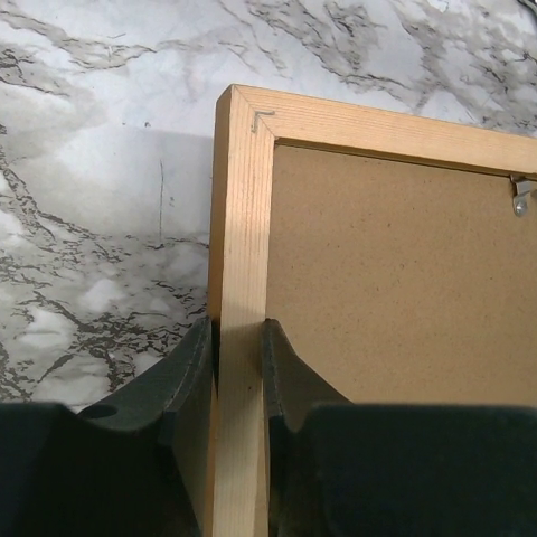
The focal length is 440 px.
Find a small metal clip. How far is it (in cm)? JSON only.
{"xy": [521, 185], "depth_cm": 18.3}
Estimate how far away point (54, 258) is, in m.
0.17
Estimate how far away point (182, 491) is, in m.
0.07
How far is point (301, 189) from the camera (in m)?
0.15
